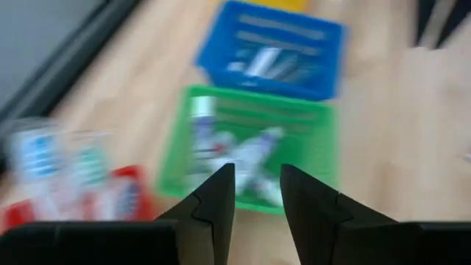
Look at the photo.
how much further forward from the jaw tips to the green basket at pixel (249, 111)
Roughly 155 mm ahead of the tips.
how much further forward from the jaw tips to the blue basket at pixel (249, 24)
Roughly 250 mm ahead of the tips.
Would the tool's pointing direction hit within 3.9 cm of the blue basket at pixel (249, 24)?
no
